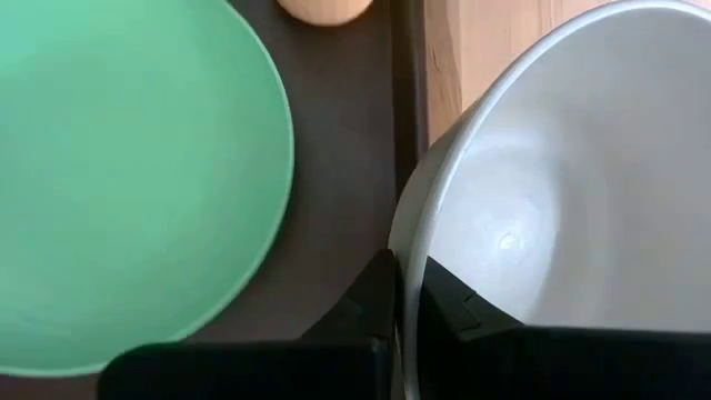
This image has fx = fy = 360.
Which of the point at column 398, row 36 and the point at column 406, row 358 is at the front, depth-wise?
the point at column 406, row 358

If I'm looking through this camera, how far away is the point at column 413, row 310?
81 millimeters

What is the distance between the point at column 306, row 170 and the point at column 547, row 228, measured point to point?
164 millimeters

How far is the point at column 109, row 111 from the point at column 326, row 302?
203 millimeters

